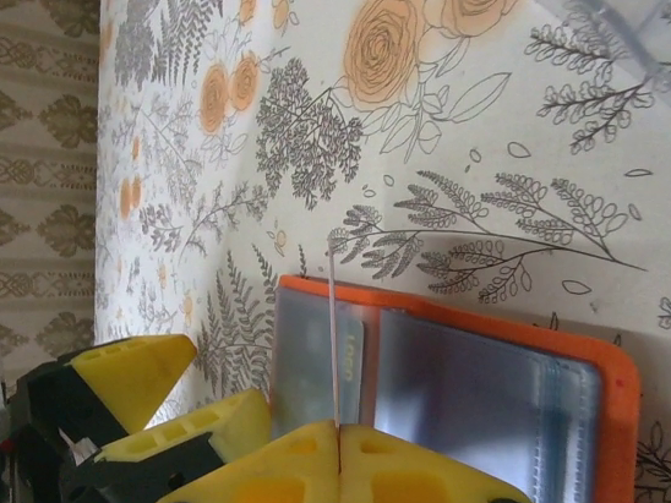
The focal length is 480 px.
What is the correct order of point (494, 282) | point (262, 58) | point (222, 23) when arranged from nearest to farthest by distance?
point (494, 282), point (262, 58), point (222, 23)

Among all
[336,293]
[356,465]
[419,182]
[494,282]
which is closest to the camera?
[356,465]

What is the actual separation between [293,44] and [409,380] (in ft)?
0.50

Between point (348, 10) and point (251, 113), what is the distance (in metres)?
0.08

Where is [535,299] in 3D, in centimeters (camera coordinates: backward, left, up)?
(-11.6, -4.9, -1.2)

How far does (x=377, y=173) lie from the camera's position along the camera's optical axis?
0.16m

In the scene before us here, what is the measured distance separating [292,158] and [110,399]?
166 millimetres

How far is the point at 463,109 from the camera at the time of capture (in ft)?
0.44

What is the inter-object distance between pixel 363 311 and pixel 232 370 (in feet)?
0.42

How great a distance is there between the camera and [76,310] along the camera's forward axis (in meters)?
0.63

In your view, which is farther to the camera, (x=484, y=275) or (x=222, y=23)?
(x=222, y=23)

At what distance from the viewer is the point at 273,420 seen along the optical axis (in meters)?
0.21

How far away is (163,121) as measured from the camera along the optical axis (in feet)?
1.18

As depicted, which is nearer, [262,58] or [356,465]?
[356,465]

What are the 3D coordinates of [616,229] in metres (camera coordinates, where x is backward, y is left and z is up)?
(-0.102, -0.060, 0.005)

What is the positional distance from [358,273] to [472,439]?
0.07 metres

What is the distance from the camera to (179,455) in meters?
0.16

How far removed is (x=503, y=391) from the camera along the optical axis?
0.366 ft

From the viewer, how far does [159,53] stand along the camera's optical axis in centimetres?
37.0

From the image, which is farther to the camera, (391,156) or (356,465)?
(391,156)

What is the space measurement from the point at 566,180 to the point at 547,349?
3.9 cm

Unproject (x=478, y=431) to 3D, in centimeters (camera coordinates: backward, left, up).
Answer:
(-11.7, -3.5, -4.5)

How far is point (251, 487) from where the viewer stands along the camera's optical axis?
0.07 m
